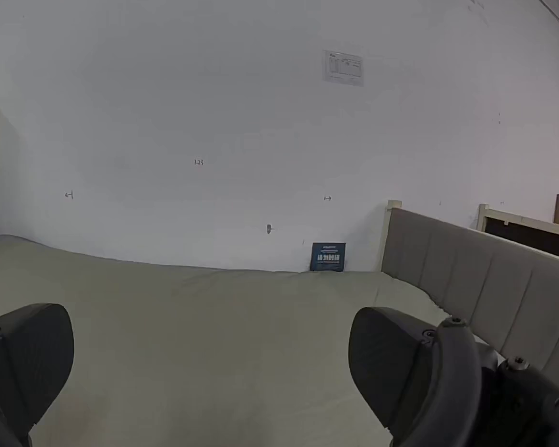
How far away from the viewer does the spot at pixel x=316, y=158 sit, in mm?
Approx. 1246mm
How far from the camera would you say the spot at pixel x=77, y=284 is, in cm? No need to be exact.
Approx. 75cm
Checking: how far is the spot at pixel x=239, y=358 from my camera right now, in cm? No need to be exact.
Approx. 62cm
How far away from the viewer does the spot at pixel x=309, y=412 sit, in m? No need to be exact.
Approx. 0.48m
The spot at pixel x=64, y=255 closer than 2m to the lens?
Yes
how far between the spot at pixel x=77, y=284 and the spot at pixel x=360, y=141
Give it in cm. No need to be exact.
Approx. 136cm
